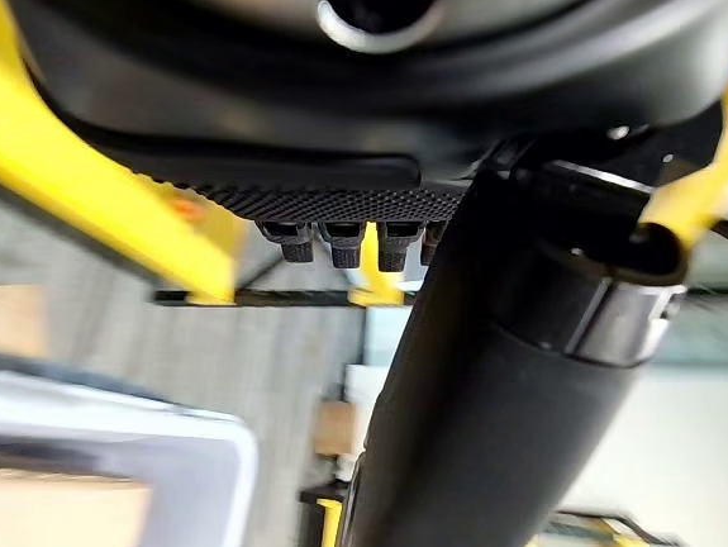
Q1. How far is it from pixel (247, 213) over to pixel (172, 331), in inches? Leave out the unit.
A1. 35.7

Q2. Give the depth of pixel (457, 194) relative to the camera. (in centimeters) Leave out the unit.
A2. 7.1

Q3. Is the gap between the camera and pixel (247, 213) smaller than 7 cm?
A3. no

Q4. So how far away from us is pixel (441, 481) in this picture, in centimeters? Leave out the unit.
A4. 6.5

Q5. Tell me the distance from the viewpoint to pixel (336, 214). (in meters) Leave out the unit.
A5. 0.087

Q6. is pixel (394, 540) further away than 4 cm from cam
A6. yes

